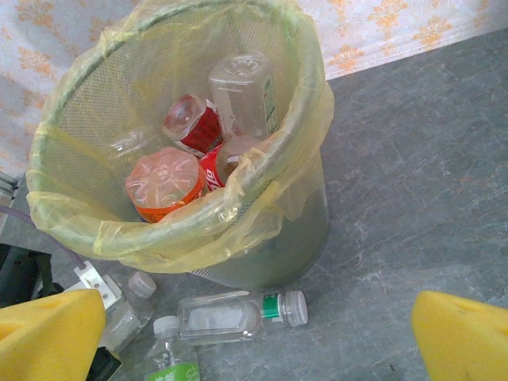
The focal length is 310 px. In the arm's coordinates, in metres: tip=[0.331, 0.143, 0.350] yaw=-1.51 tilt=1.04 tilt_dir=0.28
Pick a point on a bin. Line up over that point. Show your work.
Bin: at (71, 214)
Spot straight below the gripper: (356, 356)
Offset right in the image ~ -0.166 m
Offset up in the image ~ 0.082 m
Image right, in the arm's axes = (cos(yaw), sin(yaw)) = (cos(-1.51), sin(-1.51)) = (0.061, -0.998)
Image up, in the arm's axes = (-sin(yaw), cos(yaw)) = (0.998, 0.061)
Move = offset right * image right + offset up * image up = -0.166 * (0.061, -0.998) + 0.082 * (0.998, 0.061) = (0.072, 0.171) m
Goal = tip + move = (0.331, 0.143) + (0.072, 0.171) = (0.403, 0.314) m
Length of the move = sqrt(0.072**2 + 0.171**2) = 0.186 m
Lined up already (within 0.02 m)? 0.186 >= 0.02, so no
